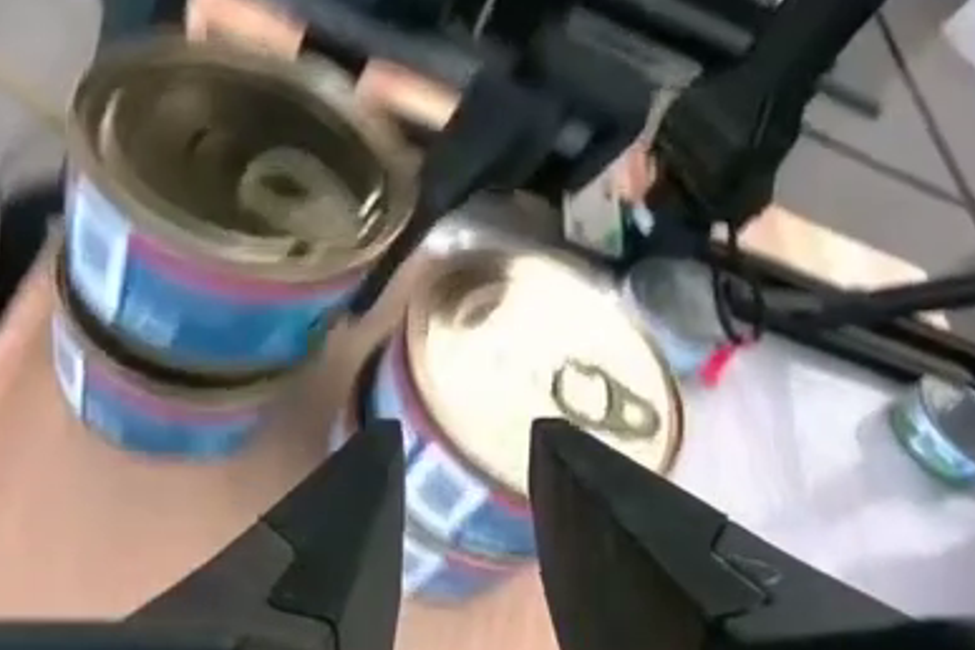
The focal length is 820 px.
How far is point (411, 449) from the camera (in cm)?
21.2
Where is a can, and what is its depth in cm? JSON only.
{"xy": [240, 187], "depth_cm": 18.8}
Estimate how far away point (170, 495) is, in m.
0.246
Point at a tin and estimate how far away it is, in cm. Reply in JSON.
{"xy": [956, 439], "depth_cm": 62.2}
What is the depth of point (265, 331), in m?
0.188
